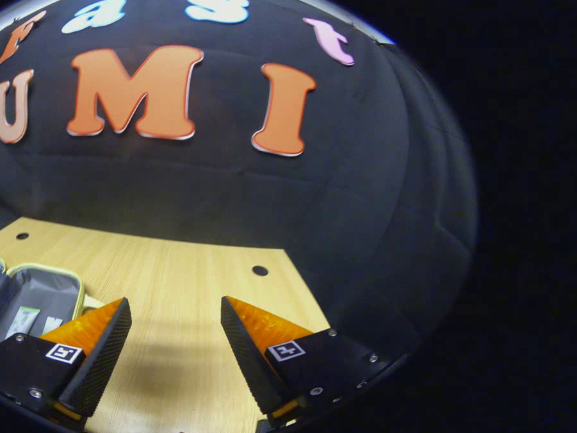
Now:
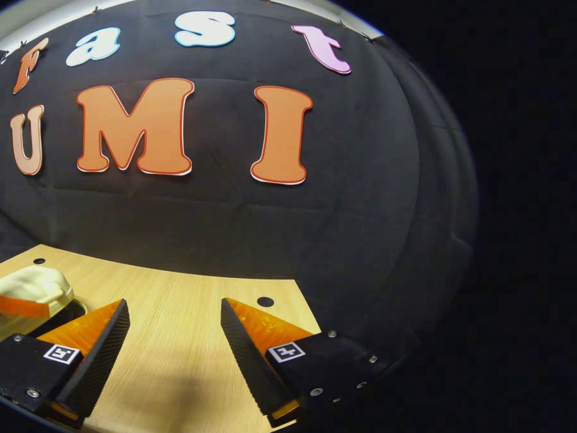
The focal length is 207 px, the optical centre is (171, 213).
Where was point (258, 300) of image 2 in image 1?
[252, 269]
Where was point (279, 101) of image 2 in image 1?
[285, 78]
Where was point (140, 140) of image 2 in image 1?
[141, 103]
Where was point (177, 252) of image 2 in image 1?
[171, 220]
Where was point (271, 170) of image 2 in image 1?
[271, 140]
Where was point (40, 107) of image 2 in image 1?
[29, 71]
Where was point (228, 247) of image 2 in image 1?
[224, 215]
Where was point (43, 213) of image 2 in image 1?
[26, 183]
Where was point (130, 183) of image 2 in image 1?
[125, 147]
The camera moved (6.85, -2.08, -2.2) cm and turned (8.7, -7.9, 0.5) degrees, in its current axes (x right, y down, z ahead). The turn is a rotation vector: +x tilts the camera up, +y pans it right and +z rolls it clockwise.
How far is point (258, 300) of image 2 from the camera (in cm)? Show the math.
Same point in image 1: (252, 269)
Lens distortion: too large to triangulate
Estimated depth ≈ 51.9 cm
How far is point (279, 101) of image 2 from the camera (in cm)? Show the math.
Same point in image 1: (285, 78)
Lens distortion: too large to triangulate
Estimated depth ≈ 39.3 cm
